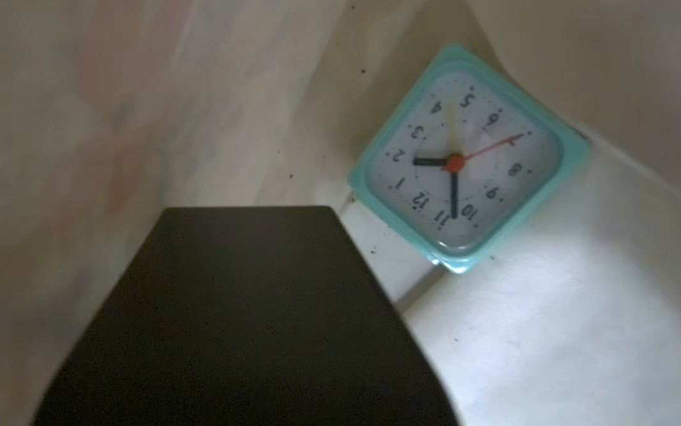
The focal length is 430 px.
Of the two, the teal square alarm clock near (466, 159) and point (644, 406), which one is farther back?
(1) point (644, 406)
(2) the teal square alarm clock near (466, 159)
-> 2
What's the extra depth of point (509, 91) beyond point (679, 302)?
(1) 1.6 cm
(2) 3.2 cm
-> 2
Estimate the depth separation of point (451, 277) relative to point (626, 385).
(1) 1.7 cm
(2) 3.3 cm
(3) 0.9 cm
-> 2
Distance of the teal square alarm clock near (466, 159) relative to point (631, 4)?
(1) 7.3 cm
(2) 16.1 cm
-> 1
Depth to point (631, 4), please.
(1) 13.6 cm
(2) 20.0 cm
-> 2
